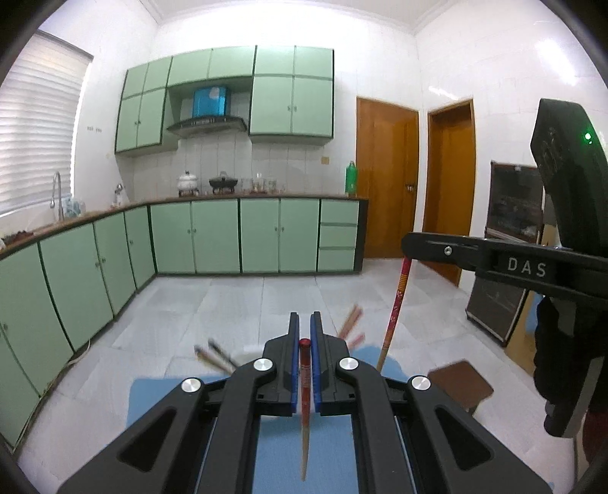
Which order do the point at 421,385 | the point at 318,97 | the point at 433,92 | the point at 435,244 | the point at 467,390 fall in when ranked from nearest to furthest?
the point at 421,385 < the point at 435,244 < the point at 467,390 < the point at 318,97 < the point at 433,92

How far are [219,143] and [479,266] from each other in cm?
268.7

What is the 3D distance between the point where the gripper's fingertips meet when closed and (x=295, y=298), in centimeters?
174.1

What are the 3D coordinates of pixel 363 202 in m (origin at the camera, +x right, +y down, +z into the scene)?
(0.555, -0.517, 2.083)

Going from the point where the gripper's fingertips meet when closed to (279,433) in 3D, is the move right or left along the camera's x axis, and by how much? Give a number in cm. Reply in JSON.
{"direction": "left", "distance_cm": 4.0}

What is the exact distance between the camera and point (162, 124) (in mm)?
1704

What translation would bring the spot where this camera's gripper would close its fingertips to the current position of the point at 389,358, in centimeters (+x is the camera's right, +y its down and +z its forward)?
(20.8, 20.8, 37.2)

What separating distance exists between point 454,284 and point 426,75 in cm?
273.5

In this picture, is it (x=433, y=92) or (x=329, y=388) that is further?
(x=433, y=92)

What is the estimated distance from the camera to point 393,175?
8.448ft

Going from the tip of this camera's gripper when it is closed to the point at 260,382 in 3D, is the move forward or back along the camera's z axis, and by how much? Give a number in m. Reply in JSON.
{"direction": "back", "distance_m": 0.057}

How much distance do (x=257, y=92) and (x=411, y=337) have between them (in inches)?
93.36

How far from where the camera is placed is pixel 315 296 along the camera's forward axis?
73.76 inches

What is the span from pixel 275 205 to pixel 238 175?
73.7 cm

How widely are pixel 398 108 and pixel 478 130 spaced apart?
3.670ft

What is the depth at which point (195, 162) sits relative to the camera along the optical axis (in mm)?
2252

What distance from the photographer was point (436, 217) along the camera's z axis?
102.44 inches

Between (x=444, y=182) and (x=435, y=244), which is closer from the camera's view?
(x=435, y=244)

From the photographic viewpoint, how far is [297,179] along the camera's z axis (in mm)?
2467

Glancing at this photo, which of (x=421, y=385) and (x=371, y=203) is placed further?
(x=371, y=203)

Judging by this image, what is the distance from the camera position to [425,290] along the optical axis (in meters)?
2.01

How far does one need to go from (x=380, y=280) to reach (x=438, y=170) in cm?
162.9

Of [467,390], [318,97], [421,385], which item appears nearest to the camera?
[421,385]

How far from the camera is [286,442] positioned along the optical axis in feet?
0.96

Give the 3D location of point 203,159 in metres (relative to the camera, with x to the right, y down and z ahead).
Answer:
(-1.117, -1.098, 2.255)

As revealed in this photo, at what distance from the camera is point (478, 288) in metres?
1.36

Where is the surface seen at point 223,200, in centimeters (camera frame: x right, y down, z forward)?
(-70.8, -51.5, 193.7)
